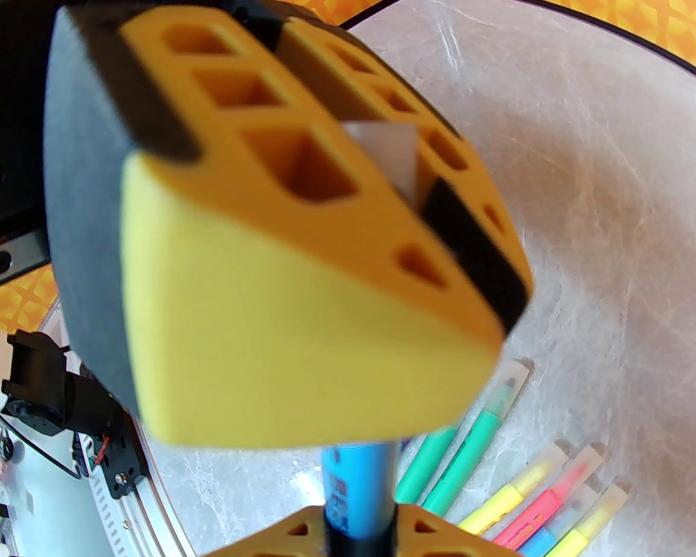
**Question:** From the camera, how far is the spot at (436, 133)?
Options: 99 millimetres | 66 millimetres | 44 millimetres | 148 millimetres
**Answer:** 66 millimetres

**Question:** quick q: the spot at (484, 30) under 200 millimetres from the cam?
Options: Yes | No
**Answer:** No

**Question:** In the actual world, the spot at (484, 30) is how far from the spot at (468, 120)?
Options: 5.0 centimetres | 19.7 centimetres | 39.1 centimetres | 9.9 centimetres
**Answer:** 19.7 centimetres

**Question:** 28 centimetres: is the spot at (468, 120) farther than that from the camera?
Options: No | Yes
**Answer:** Yes

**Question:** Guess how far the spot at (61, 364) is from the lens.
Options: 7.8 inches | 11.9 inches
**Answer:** 11.9 inches

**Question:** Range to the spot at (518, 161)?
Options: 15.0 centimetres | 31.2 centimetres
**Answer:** 31.2 centimetres

